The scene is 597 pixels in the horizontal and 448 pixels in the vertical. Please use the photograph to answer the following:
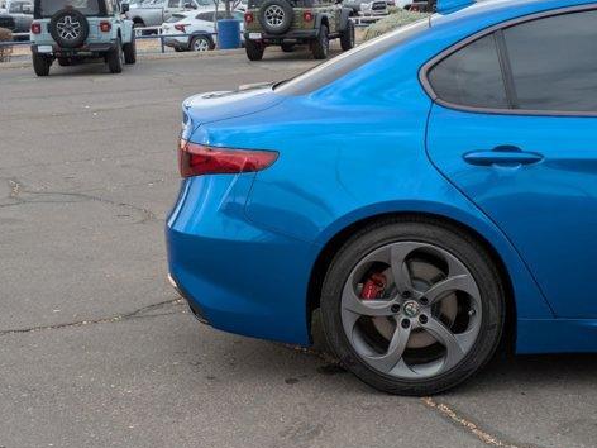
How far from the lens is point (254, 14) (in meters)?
23.4

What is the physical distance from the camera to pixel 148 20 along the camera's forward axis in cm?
4144

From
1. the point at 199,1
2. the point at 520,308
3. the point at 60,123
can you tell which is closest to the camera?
the point at 520,308

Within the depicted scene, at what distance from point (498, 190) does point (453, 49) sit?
0.63m

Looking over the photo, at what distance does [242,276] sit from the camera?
13.7 feet

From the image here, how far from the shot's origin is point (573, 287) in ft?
13.1

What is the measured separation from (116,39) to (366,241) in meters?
18.5

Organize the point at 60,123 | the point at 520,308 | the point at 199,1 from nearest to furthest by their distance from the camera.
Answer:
the point at 520,308 → the point at 60,123 → the point at 199,1

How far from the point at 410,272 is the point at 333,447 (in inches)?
30.8

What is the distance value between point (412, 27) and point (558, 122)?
2.95 feet

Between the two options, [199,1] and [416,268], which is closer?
[416,268]

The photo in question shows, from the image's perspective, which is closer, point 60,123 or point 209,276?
point 209,276

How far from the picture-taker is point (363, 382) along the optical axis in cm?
427

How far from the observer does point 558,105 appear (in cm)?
402

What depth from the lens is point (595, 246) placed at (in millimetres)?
3922

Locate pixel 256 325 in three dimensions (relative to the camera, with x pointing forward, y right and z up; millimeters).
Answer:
(4252, -175, -420)

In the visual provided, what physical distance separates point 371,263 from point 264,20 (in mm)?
19494

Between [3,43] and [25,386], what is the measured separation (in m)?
23.2

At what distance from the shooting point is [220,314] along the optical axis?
4.28 meters

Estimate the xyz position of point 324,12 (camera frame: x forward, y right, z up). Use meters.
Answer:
(23.68, 0.60, 4.89)

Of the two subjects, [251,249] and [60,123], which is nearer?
[251,249]

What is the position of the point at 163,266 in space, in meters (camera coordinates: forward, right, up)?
(6.38, -0.83, -0.26)

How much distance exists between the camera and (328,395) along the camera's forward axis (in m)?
4.26
